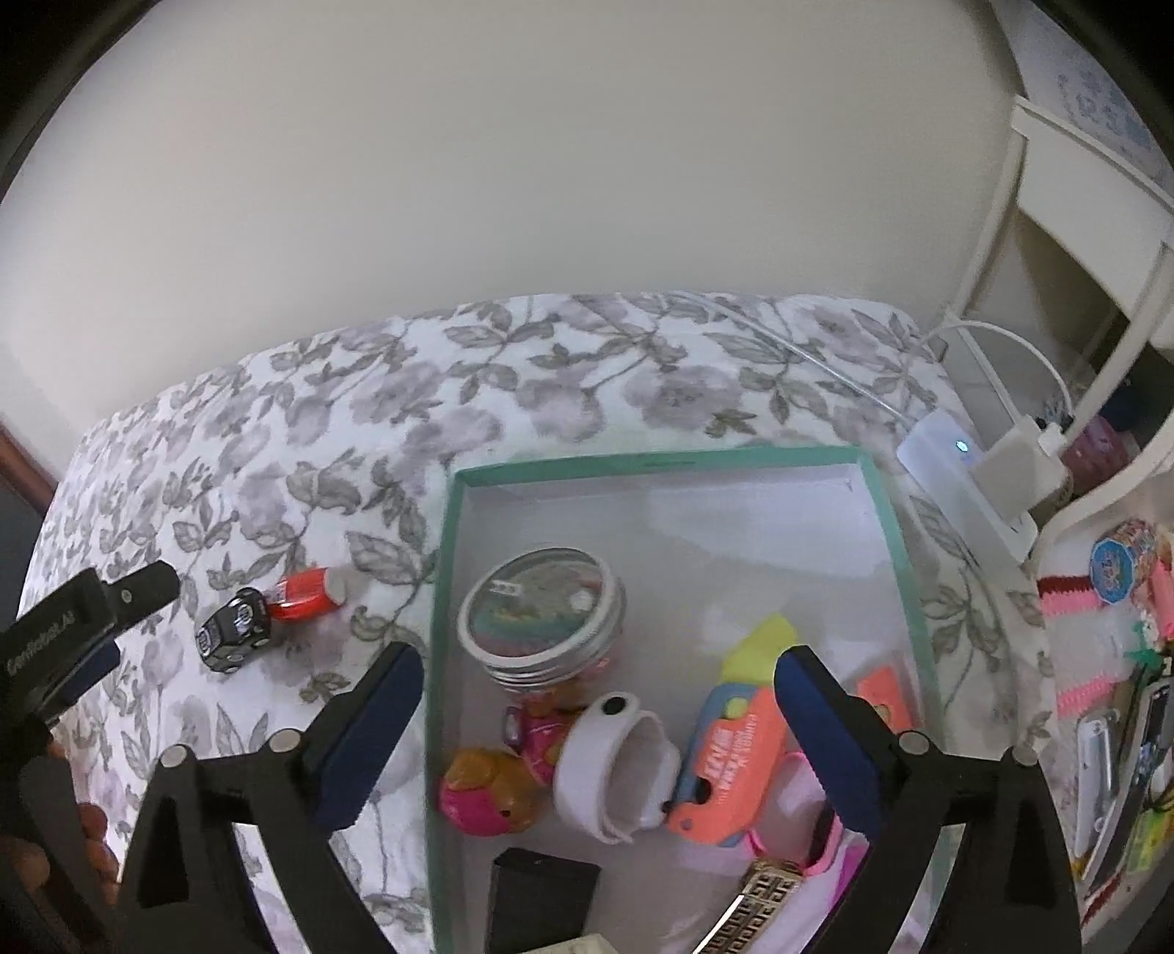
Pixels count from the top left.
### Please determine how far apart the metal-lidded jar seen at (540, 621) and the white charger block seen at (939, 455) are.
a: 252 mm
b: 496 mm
a

